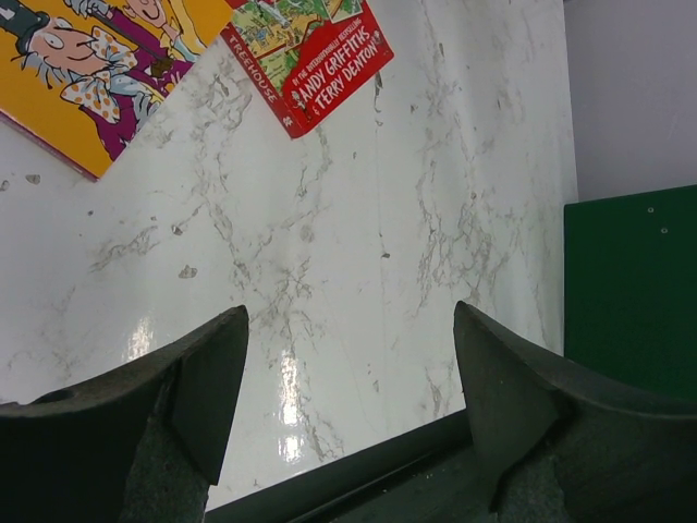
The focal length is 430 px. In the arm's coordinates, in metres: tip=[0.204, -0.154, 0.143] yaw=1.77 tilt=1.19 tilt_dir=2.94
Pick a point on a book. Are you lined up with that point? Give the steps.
Book: pixel (306, 51)
Spot straight below the gripper: (189, 321)
Gap right in the picture ≈ 0.064 m
Gap up in the picture ≈ 0.189 m
Picture right, in the arm's axes = (cos(yaw), sin(yaw)) = (cos(1.77), sin(1.77)) = (-0.198, 0.980)
Picture up, in the arm's axes = (-sin(yaw), cos(yaw)) = (-0.980, -0.198)
Move = gap right × picture right + gap up × picture up = 0.064 × (-0.198, 0.980) + 0.189 × (-0.980, -0.198) = (-0.198, 0.025) m
Goal = tip + move = (0.204, -0.154) + (-0.198, 0.025) = (0.006, -0.129) m
Length of the move = √((-0.198)² + 0.025²) = 0.200 m
Lined up (within 0.02 m)? 0.200 ≥ 0.02, so no
